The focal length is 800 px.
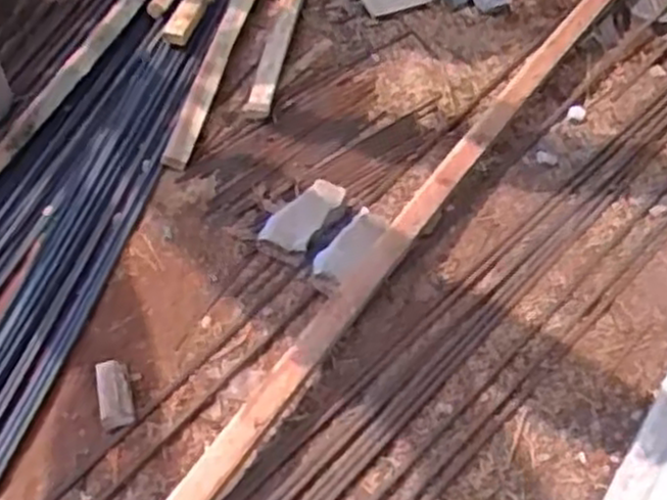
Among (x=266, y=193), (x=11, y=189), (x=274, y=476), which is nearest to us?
(x=274, y=476)

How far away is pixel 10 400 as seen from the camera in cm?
148.4

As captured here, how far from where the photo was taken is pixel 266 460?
4.909 feet

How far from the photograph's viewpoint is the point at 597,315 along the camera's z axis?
5.594 feet

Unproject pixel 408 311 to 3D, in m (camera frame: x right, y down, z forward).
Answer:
(0.154, 0.127, 1.710)

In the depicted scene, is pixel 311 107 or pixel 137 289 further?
pixel 311 107

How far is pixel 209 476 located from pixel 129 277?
525 mm

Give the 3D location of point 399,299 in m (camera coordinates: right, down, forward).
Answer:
(0.139, 0.102, 1.725)

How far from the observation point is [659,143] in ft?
6.432

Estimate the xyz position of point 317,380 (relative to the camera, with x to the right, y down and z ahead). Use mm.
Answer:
(-34, 256, 1602)

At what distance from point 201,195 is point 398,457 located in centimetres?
73.1

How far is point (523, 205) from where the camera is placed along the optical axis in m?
1.860

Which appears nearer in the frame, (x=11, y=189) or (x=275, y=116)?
(x=11, y=189)

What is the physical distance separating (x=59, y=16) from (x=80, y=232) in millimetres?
599

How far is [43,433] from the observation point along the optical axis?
147.2 cm

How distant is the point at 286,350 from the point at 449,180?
522 millimetres

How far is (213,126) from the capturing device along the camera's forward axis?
75.22 inches

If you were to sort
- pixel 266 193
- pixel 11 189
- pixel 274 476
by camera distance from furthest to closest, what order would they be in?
1. pixel 266 193
2. pixel 11 189
3. pixel 274 476

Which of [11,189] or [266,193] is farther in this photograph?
[266,193]

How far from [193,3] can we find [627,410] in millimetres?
1333

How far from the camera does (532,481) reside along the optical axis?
4.998 ft

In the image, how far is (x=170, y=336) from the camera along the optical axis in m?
1.634

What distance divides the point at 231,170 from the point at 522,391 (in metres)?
0.810
